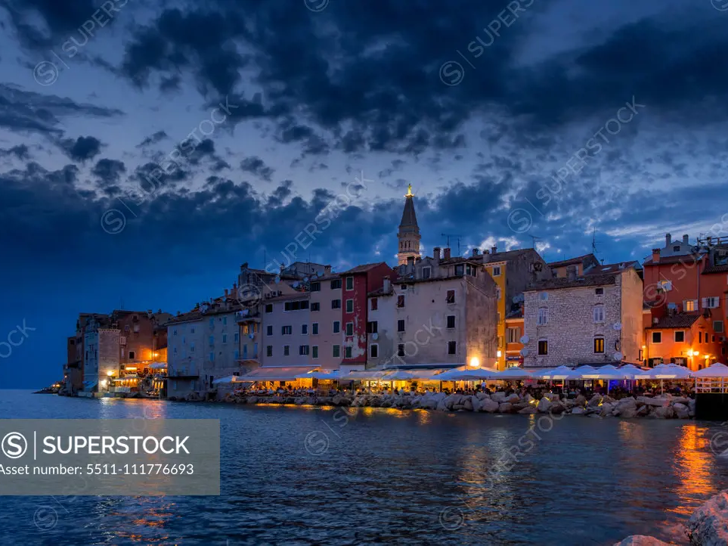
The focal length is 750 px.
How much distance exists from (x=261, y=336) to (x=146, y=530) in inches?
2369

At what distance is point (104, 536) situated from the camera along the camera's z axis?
45.4ft

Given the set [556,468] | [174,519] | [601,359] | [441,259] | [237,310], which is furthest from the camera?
[237,310]

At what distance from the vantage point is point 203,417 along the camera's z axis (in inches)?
1954

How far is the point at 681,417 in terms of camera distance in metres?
40.8

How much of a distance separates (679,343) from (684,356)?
3.37 ft

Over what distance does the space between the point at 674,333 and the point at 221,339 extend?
45937 millimetres

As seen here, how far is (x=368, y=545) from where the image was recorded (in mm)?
12765

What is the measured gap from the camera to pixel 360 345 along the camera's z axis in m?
65.2

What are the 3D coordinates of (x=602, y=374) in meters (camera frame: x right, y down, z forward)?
(14.45, 6.15, 44.99)

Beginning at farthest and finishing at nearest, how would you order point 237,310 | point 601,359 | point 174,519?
point 237,310
point 601,359
point 174,519

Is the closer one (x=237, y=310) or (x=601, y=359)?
(x=601, y=359)

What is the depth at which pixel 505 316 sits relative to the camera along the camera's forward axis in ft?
207

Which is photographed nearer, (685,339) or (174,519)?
(174,519)

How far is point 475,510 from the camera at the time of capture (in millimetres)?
15458

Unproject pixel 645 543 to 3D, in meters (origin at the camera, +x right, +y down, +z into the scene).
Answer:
(4.01, 3.86, 10.61)

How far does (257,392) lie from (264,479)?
174 ft

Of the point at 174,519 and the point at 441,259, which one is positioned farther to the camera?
the point at 441,259

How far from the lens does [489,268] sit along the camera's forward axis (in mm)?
65251

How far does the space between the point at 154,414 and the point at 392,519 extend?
43.1 metres

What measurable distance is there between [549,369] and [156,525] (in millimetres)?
39011

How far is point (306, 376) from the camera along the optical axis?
211 ft

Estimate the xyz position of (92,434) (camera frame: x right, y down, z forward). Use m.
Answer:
(-12.68, 7.55, 35.06)
